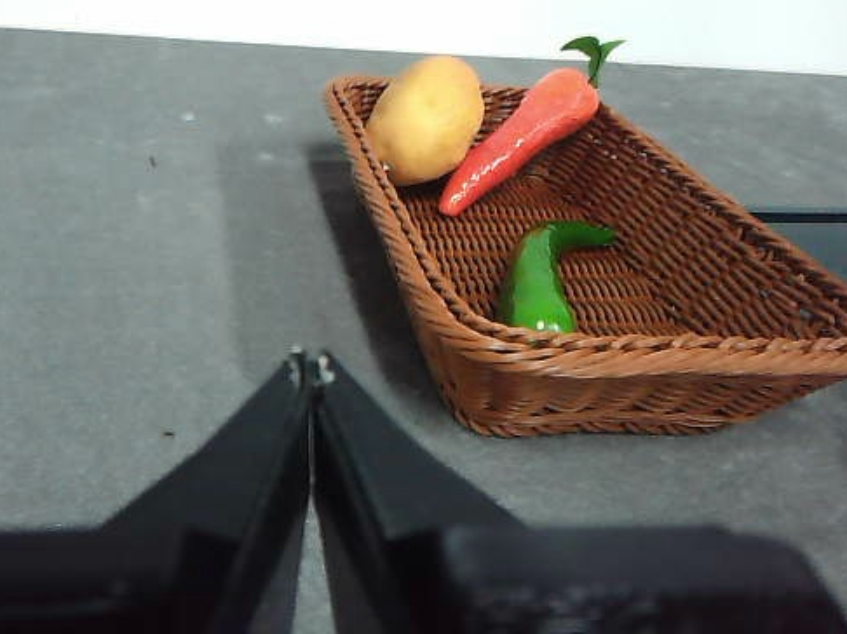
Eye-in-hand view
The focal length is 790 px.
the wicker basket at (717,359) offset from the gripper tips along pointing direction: 5.3 inches.
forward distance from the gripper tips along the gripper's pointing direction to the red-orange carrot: 14.1 inches.
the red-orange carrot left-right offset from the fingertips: Right 5.1 inches.
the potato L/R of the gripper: Right.
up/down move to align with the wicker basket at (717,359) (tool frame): Down 3.0 inches.
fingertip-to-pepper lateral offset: Right 4.1 inches.
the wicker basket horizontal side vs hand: Right.
